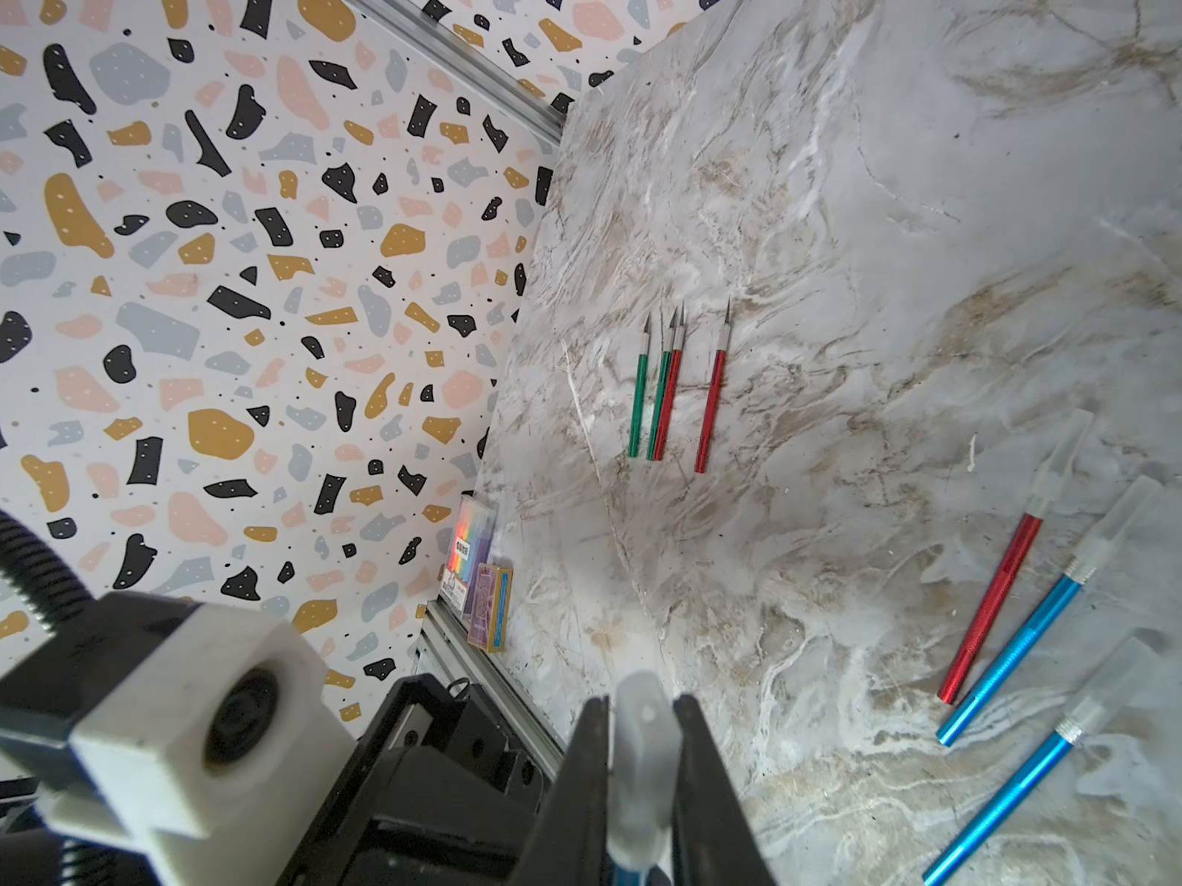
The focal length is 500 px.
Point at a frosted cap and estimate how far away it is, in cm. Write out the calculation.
Position in the image: (1127, 669)
Edge pixels: (1065, 737), (1149, 644)
Size in pixels = sqrt((1149 - 1065)^2 + (737 - 644)^2) = 125 px
Actual size: about 4.8 cm
Distance from the camera = focal length * actual size / size in pixels = 500 * 4.8 / 125 = 19.2 cm
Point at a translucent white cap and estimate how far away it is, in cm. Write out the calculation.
Position in the image: (1048, 484)
Edge pixels: (1033, 515), (1084, 409)
Size in pixels = sqrt((1084 - 1033)^2 + (515 - 409)^2) = 118 px
Actual size: about 5.1 cm
Distance from the camera = focal length * actual size / size in pixels = 500 * 5.1 / 118 = 21.6 cm
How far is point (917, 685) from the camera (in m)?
0.26
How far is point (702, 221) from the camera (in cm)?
46.0
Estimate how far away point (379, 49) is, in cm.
64.3
